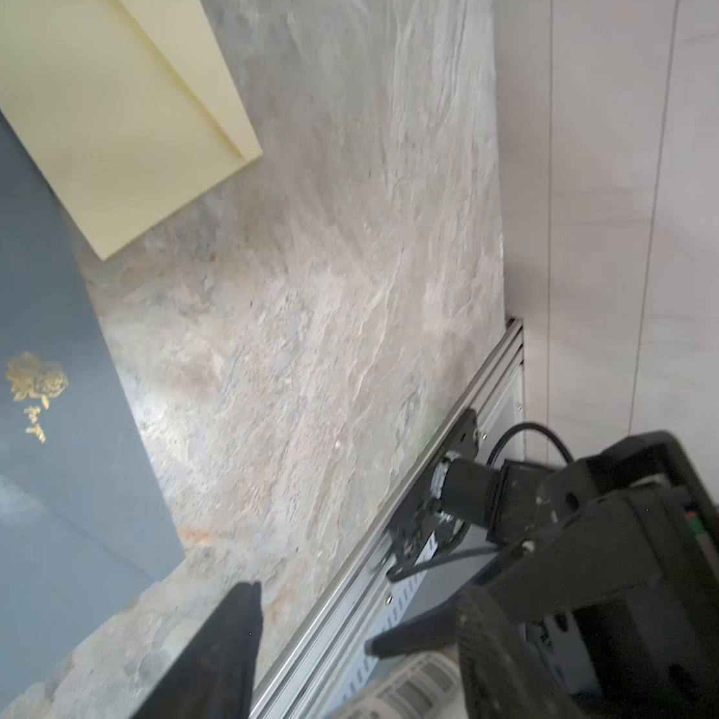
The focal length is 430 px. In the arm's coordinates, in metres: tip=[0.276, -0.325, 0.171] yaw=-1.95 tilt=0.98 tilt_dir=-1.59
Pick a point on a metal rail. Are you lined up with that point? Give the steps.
Metal rail: pixel (366, 559)
Spot straight below the gripper: (52, 448)
Error right in the picture ≈ 0.232 m
Error up in the picture ≈ -0.172 m
Picture right, in the arm's axes = (cos(yaw), sin(yaw)) = (cos(-1.95), sin(-1.95)) = (-0.370, -0.929)
Picture up, in the arm's axes = (-sin(yaw), cos(yaw)) = (0.929, -0.370)
Move = error right × picture right + error up × picture up = 0.232 × (-0.370, -0.929) + (-0.172) × (0.929, -0.370) = (-0.246, -0.152) m
Target = tip + move = (0.276, -0.325) + (-0.246, -0.152) = (0.030, -0.477) m
Length of the move = √((-0.246)² + (-0.152)²) = 0.289 m
Lined up (within 0.02 m)? 0.289 ≥ 0.02, so no
